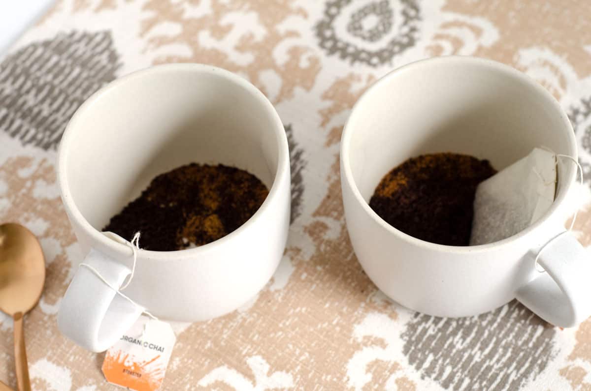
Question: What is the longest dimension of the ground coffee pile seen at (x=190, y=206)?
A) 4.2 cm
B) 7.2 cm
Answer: B) 7.2 cm

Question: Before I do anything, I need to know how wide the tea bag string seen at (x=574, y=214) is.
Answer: 0.1 cm

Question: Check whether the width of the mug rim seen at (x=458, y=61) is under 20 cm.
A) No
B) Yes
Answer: B) Yes

